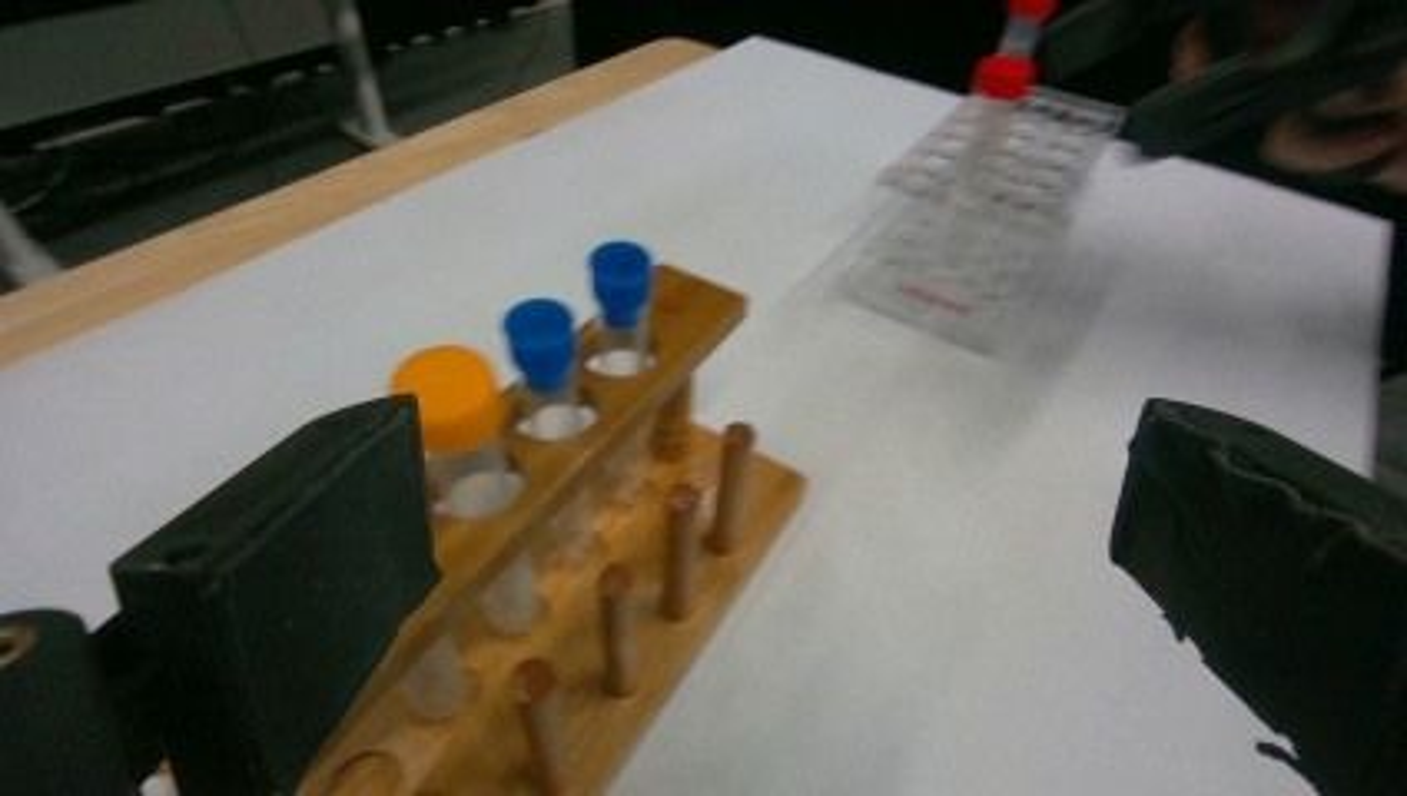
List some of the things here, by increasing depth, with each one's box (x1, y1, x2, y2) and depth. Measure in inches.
1. orange capped tube: [392, 345, 541, 633]; 5.5 in
2. blue capped tube: [504, 298, 597, 567]; 6.4 in
3. blue capped tube: [587, 239, 654, 378]; 7.1 in
4. wooden test tube rack: [299, 265, 803, 796]; 7.6 in
5. clear plastic tube rack: [840, 70, 1125, 355]; 12.7 in

